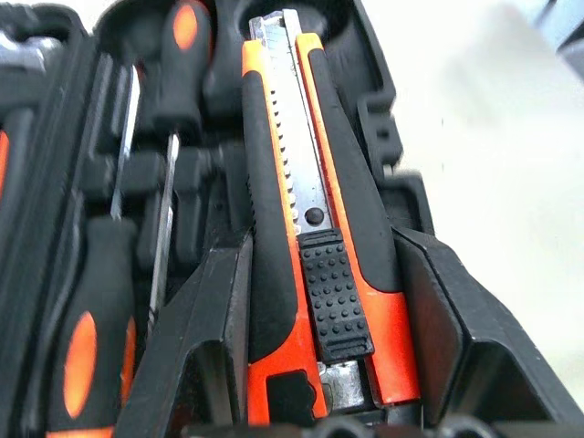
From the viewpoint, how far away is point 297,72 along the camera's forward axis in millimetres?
136

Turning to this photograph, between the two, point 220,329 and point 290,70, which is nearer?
point 220,329

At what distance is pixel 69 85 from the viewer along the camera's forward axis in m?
0.161

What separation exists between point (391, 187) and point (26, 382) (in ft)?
0.426

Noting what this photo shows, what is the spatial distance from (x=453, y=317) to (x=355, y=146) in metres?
0.066

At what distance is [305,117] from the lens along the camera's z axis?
12.6 centimetres

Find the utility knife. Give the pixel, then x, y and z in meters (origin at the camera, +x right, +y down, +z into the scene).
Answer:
(314, 229), at (0.006, 0.003, 0.102)

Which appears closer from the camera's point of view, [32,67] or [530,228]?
[530,228]

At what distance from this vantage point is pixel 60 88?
0.161 meters

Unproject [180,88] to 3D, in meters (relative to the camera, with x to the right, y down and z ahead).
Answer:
(-0.049, -0.058, 0.157)

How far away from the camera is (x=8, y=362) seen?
0.354 feet

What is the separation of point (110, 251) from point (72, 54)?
111 mm

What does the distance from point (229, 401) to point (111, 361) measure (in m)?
0.065

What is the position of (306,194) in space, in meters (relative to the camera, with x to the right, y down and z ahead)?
(0.004, -0.008, 0.109)

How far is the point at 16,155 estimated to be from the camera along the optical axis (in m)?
0.144

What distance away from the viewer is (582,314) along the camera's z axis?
123 mm

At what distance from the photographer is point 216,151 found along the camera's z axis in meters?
0.143

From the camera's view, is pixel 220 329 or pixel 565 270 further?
pixel 565 270
